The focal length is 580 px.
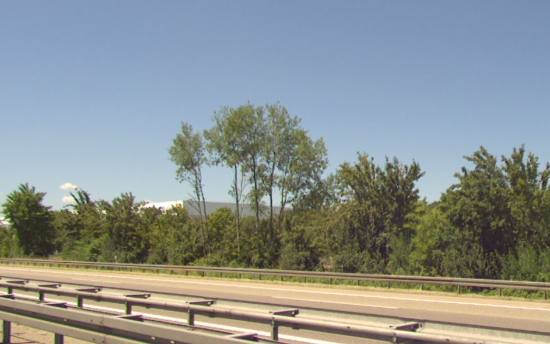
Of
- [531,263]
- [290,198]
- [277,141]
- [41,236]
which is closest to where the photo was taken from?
[531,263]

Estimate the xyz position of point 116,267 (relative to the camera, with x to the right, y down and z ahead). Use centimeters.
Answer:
(-1248, 751, 4826)

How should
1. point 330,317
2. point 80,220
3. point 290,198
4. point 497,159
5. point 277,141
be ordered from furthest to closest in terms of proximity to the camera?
point 80,220
point 290,198
point 277,141
point 497,159
point 330,317

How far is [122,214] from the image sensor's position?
178 feet

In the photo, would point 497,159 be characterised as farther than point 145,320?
Yes

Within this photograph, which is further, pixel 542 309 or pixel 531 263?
pixel 531 263

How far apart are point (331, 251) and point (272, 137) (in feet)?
36.5

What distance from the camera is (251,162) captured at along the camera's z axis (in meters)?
41.6

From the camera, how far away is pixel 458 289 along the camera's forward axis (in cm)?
2619

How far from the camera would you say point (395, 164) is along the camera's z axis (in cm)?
3167

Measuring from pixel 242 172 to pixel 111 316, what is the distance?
86.4 ft

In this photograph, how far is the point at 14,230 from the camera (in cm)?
7490

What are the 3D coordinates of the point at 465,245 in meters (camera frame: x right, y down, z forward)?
(9.00, 3.31, 26.46)

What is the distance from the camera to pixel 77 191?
64975 mm

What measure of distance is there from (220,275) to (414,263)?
13853 millimetres

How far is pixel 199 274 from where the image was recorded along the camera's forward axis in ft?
139

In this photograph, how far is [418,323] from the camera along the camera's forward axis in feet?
41.4

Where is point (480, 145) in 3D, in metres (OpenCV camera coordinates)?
(10.42, -1.37, 28.74)

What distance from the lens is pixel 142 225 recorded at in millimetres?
53064

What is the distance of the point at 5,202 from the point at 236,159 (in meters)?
44.4

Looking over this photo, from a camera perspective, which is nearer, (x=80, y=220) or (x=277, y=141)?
(x=277, y=141)

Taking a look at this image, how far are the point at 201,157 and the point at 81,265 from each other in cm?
1534

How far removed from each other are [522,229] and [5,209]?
63.4 metres
